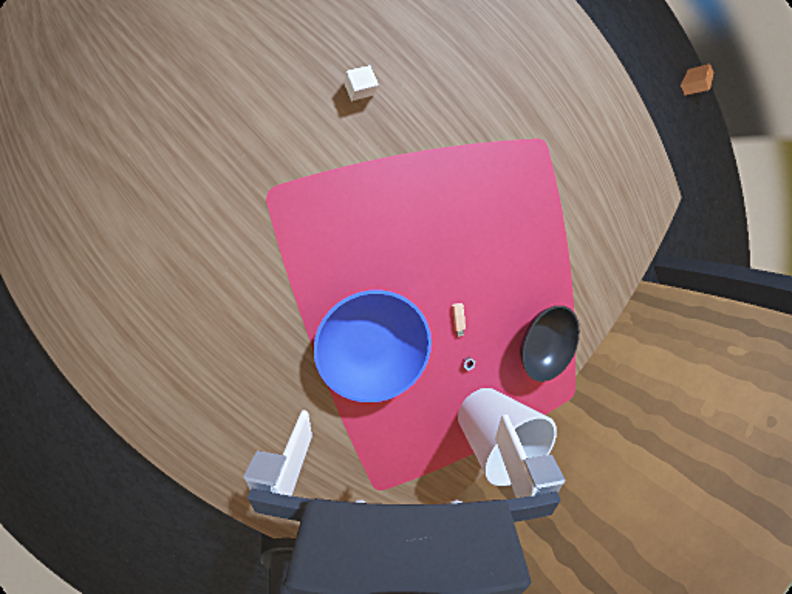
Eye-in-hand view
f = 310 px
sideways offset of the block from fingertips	Left: 0.037 m.
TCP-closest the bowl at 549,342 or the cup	The cup.
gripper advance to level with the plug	0.160 m.
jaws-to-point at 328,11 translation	Left: 0.076 m, then up: 0.331 m, then forward: 0.167 m.
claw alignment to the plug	Right: 0.056 m, then up: 0.000 m.
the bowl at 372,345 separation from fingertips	0.142 m.
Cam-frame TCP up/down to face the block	Up.
